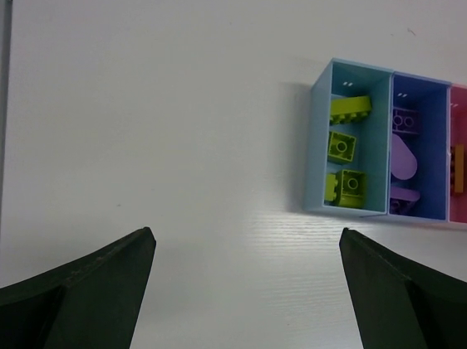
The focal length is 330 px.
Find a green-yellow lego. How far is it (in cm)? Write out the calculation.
Location: (349, 109)
Edge pixels: (348, 98), (351, 121)
Apparent size = sqrt((351 - 348)^2 + (121 - 98)^2) = 23 px
Actual size: about 2.8 cm
Depth = focal length * actual size / apparent size = 330 * 2.8 / 23 = 40.2 cm
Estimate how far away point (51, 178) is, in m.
0.361
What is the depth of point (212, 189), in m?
0.390
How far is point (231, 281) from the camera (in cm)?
38.0
